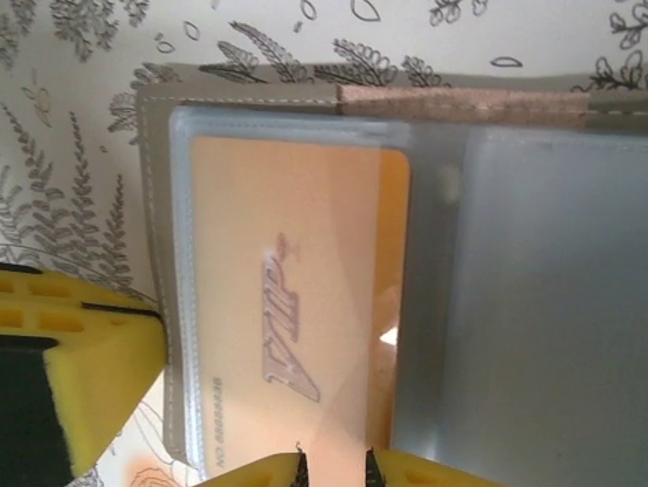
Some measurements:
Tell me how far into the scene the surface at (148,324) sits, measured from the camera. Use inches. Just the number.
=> 5.6
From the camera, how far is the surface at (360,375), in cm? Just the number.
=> 9.7
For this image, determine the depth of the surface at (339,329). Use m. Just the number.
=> 0.098
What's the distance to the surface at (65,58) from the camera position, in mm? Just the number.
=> 161
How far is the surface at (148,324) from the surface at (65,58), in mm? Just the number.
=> 84
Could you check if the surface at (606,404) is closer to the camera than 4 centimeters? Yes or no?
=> No.
